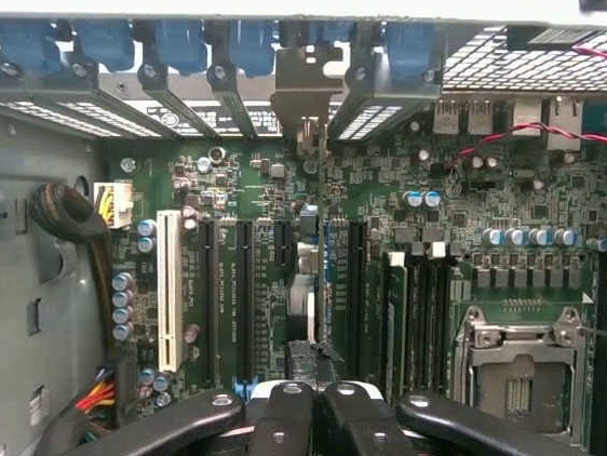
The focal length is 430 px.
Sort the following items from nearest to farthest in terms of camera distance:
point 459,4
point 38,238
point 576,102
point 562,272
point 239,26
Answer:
point 459,4 → point 239,26 → point 38,238 → point 576,102 → point 562,272

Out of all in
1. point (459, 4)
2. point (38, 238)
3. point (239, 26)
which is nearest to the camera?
point (459, 4)

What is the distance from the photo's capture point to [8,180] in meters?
0.156

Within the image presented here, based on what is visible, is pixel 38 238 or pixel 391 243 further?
pixel 391 243

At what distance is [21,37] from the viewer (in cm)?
10.6

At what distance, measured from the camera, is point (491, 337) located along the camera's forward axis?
9.40 inches

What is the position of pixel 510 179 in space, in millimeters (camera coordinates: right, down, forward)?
(115, -27, 238)

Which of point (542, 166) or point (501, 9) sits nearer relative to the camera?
point (501, 9)

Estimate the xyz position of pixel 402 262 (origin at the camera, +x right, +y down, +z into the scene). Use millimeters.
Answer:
(51, 17, 220)

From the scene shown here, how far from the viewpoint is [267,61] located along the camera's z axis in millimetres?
115

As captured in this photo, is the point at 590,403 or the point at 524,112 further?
the point at 590,403

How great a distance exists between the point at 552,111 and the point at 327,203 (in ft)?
0.392

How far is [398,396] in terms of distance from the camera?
23.8 cm

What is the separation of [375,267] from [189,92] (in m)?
0.144

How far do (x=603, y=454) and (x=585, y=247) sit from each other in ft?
0.398

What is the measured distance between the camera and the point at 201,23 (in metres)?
0.112

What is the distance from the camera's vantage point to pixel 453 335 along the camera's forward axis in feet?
0.797

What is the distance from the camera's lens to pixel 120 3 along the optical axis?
0.262 feet

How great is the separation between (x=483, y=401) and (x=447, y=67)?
0.186 m

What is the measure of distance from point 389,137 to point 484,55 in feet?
0.284

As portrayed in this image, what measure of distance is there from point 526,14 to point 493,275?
18.0cm

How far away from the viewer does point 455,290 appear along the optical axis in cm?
24.2

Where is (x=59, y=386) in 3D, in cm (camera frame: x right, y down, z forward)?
(-11.4, 7.4, 19.5)
